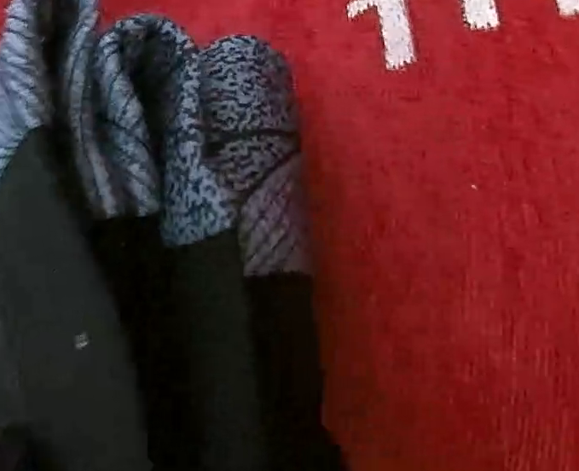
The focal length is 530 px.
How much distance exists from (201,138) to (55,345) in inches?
1.98

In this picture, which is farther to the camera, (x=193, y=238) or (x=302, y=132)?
(x=302, y=132)

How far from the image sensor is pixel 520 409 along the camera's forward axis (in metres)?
0.10

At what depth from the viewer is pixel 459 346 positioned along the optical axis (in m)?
0.11

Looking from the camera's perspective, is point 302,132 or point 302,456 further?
point 302,132

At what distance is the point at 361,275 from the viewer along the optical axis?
0.12 metres

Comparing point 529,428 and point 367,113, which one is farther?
point 367,113

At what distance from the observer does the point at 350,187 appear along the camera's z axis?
131mm

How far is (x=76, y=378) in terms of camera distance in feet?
0.30

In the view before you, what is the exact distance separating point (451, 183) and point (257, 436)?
2.62 inches

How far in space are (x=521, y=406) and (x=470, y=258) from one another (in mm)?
32

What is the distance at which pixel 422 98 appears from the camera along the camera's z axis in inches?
4.74

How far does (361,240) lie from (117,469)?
0.07 m

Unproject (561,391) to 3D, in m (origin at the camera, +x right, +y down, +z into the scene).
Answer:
(0.054, 0.027, 0.091)

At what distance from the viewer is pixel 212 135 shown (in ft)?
0.36

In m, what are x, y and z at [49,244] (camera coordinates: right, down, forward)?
(-0.045, 0.001, 0.094)

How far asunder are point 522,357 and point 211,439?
6.3cm

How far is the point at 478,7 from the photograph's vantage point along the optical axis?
0.362 ft

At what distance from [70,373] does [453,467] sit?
0.266 feet

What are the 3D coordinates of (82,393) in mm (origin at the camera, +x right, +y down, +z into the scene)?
(-38, 29, 90)

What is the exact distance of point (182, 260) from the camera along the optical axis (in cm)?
10.1
